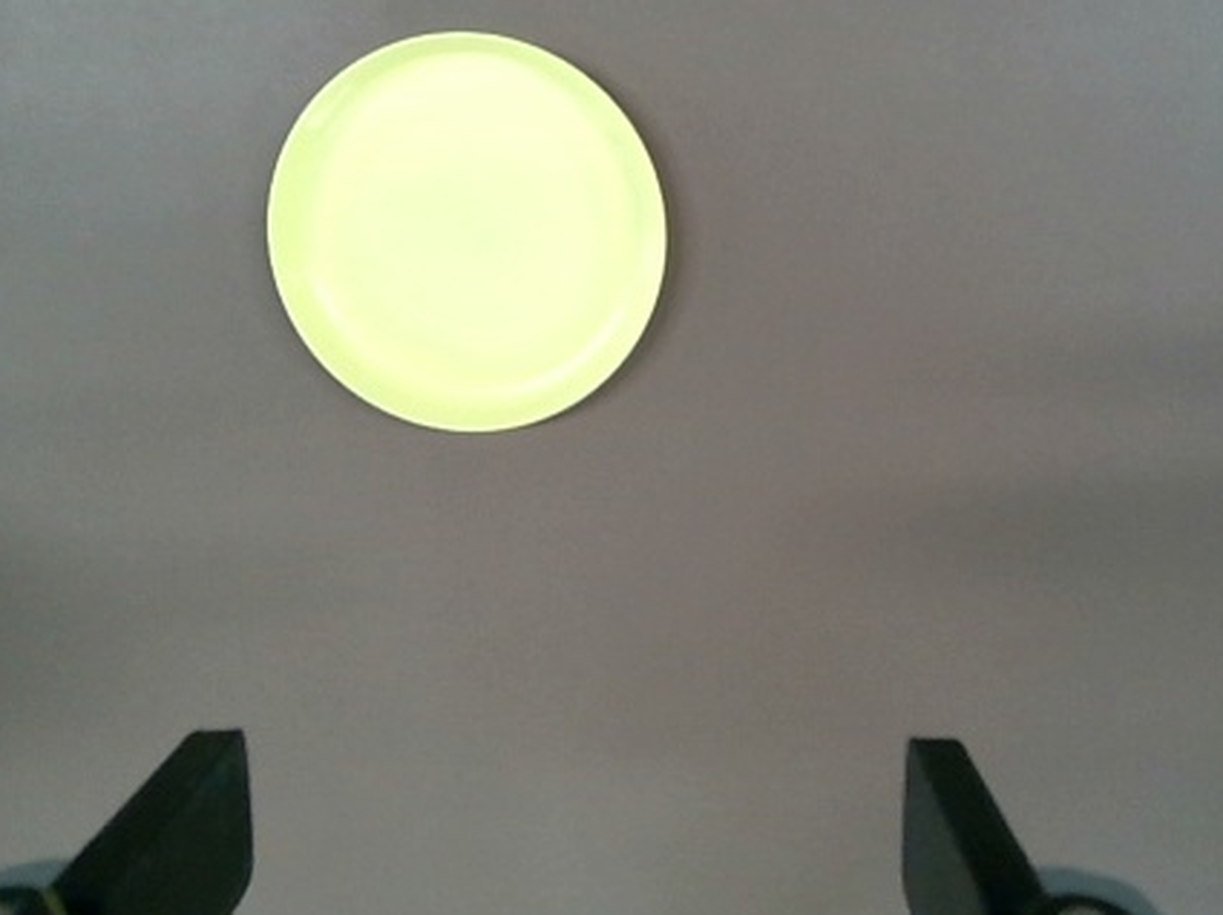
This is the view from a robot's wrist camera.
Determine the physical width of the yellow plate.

Approximately 18.5 cm.

